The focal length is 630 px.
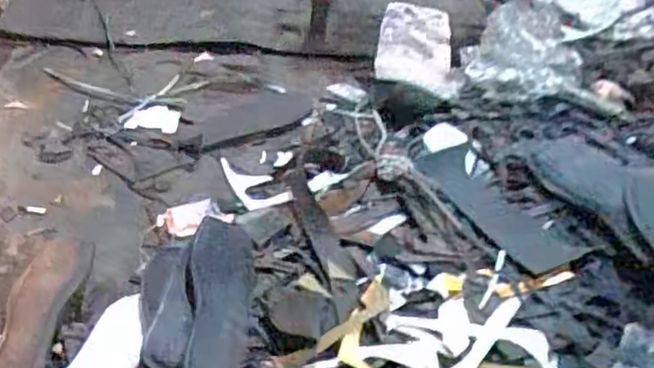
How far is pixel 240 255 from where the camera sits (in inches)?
34.80

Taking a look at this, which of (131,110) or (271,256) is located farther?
(131,110)

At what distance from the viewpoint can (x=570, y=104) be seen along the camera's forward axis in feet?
3.841

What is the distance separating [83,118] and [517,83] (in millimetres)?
771

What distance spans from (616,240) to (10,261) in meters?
0.801

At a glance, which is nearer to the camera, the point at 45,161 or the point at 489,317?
the point at 489,317

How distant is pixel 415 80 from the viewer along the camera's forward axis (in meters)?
1.215

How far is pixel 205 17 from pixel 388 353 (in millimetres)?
945

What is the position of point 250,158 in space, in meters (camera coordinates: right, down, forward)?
(-0.130, -0.043, 1.053)

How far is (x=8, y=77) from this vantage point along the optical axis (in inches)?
45.81

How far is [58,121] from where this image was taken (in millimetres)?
1070

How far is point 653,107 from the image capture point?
1.188 metres

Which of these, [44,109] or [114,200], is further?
[44,109]

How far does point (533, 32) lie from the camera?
1.222 meters

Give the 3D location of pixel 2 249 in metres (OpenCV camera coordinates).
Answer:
(-0.469, 0.098, 0.855)

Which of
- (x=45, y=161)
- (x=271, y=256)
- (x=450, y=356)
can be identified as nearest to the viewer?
(x=450, y=356)

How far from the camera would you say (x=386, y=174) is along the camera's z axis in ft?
3.292

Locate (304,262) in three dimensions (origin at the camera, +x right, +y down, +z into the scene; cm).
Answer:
(-3.5, 10.6, 88.5)

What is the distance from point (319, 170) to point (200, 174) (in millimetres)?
192

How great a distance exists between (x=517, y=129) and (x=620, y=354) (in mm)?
439

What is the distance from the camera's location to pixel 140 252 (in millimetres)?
874

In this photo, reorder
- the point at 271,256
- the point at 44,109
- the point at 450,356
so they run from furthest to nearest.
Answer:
the point at 44,109 → the point at 271,256 → the point at 450,356

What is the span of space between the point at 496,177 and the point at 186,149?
48.1 centimetres
